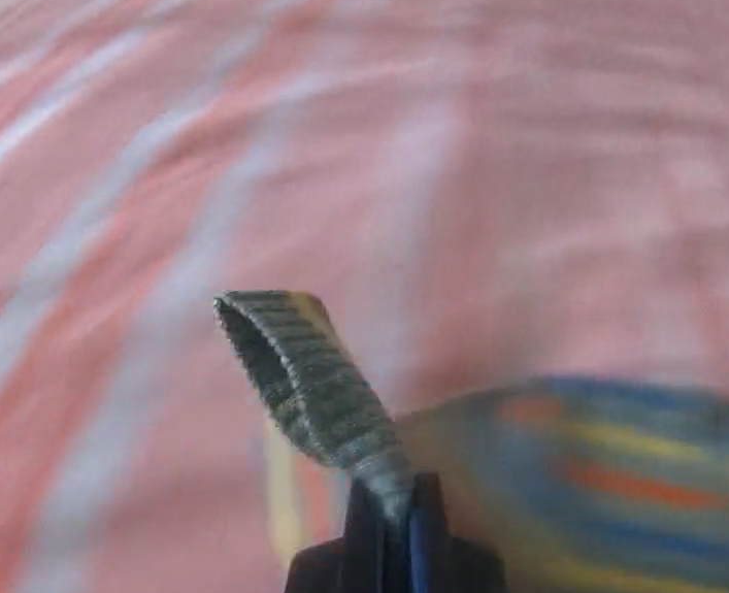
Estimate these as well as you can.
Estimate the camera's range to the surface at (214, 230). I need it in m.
Close to 0.377 metres.
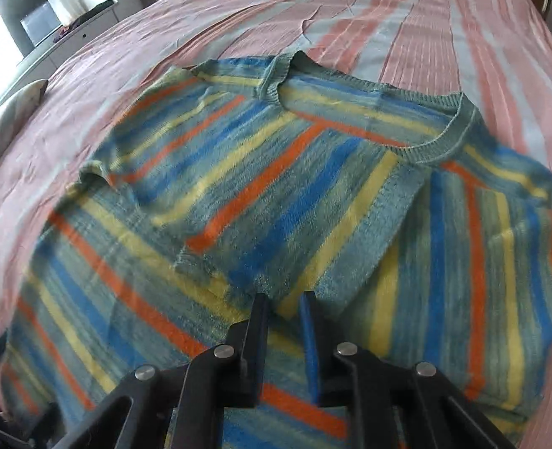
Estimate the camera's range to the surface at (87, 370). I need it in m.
Close to 0.101 metres.
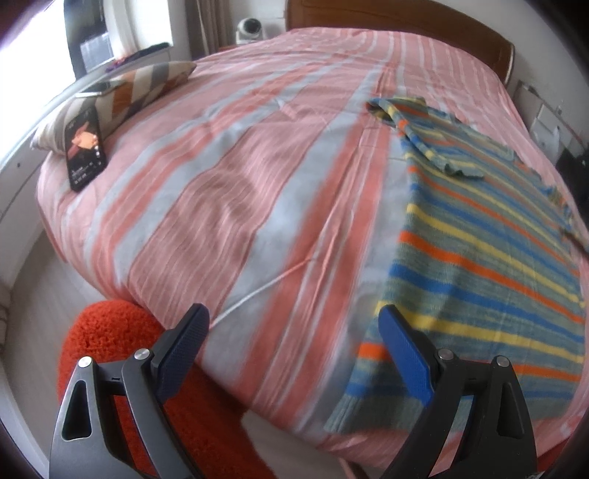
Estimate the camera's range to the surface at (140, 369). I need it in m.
Close to 0.055 metres.
